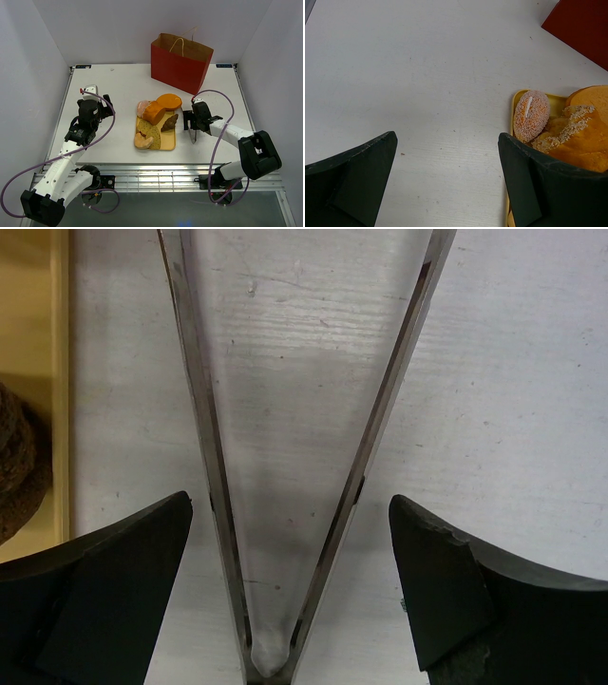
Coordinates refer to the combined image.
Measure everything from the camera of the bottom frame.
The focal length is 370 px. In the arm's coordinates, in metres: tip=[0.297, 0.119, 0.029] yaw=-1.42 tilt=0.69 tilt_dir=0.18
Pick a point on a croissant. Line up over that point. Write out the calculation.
Croissant: at (14, 466)
Where the gripper would land: (291, 491)
Error right in the picture ≈ -0.088 m
Error up in the picture ≈ 0.019 m
Picture right, in the arm's axes = (cos(yaw), sin(yaw)) = (cos(-1.42), sin(-1.42)) = (0.150, -0.989)
Picture up, in the arm's axes = (-sin(yaw), cos(yaw)) = (0.989, 0.150)
Move = error right * picture right + error up * picture up = -0.088 * (0.150, -0.989) + 0.019 * (0.989, 0.150) = (0.006, 0.090) m
Goal = tip + move = (0.297, 0.119) + (0.006, 0.090) = (0.303, 0.209) m
Distance to move = sqrt(0.006^2 + 0.090^2) = 0.090 m
Already lined up (within 0.02 m)? 0.090 >= 0.02, so no
